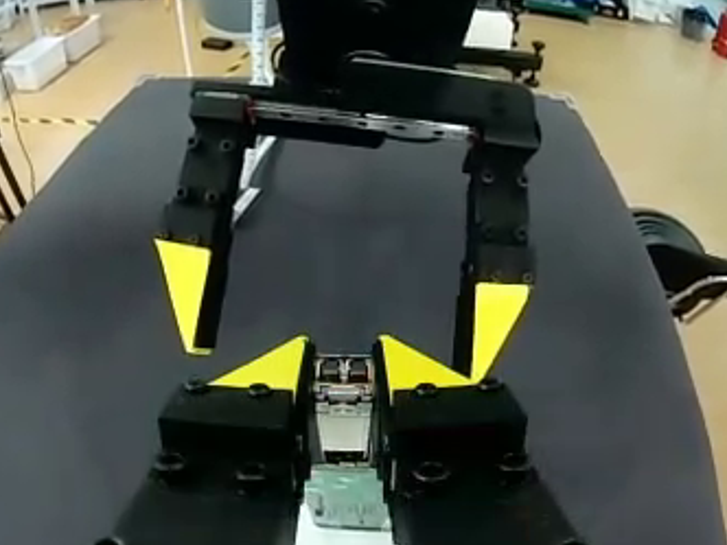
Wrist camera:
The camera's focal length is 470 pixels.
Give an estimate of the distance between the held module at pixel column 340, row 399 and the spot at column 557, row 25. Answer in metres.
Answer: about 3.570 m
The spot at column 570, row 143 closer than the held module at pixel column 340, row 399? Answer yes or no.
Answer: no
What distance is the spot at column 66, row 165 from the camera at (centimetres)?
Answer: about 48.9 cm
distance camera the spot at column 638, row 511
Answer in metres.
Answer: about 0.246 m
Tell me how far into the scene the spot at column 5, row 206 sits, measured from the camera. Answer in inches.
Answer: about 54.8 in
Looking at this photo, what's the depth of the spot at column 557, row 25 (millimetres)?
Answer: about 2836 mm
